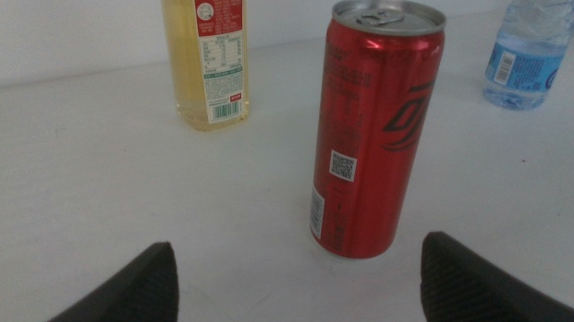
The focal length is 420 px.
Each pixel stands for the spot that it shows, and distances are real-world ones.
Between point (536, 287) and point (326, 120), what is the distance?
0.547 feet

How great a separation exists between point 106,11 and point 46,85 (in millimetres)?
106

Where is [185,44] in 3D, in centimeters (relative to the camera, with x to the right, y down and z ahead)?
(-8.2, -9.4, 34.0)

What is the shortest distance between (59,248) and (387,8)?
0.787ft

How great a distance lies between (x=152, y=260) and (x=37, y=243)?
0.695ft

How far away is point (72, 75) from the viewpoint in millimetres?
497

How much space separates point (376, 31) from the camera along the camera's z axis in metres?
0.178

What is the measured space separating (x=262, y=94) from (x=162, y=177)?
6.82 inches

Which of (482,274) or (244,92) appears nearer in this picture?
(482,274)

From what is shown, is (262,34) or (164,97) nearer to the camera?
(164,97)

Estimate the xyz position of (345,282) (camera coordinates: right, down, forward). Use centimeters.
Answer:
(3.5, 7.4, 25.3)

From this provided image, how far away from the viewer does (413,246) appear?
0.280 meters

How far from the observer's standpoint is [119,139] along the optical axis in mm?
376

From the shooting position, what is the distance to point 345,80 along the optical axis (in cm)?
19.3

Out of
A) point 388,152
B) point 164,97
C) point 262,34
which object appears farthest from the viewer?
point 262,34

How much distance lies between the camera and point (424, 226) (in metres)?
0.296

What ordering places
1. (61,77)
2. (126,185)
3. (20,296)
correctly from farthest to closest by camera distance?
(61,77), (126,185), (20,296)

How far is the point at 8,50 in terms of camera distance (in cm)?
45.3

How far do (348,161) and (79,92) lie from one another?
0.348m

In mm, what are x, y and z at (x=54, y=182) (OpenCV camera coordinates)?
(-177, 16, 322)

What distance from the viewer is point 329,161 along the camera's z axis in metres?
0.227

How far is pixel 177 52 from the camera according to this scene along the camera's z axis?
352 mm

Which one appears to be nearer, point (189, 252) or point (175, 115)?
point (189, 252)
